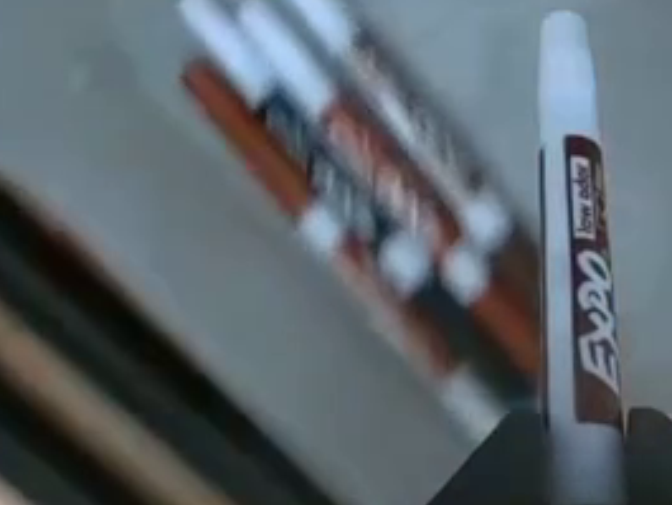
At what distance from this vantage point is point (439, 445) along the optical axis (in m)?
0.220

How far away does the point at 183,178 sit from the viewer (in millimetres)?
231

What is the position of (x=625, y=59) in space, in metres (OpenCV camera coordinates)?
(0.070, -0.047, 0.193)

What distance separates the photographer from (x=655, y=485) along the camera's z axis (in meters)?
0.078

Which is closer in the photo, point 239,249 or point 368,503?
point 368,503

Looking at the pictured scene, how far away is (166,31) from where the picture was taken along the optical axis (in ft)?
0.760

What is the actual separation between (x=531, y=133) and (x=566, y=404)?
125 millimetres

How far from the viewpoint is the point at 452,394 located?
8.93 inches

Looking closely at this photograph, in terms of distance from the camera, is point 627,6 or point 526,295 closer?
point 627,6

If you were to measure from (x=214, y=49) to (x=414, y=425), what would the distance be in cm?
11.2

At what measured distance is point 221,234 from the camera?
0.743 ft

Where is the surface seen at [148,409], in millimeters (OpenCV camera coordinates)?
(-53, 46, 253)

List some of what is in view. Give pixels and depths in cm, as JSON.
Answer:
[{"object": "dark red label", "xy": [579, 227], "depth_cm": 11.2}, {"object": "dark frame rail", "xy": [44, 315], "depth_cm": 25.8}]

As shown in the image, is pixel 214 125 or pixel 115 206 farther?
pixel 214 125

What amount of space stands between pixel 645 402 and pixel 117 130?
0.513ft

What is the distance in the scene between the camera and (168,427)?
0.823ft

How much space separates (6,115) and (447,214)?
10.4 cm

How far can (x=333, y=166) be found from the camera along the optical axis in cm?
22.5
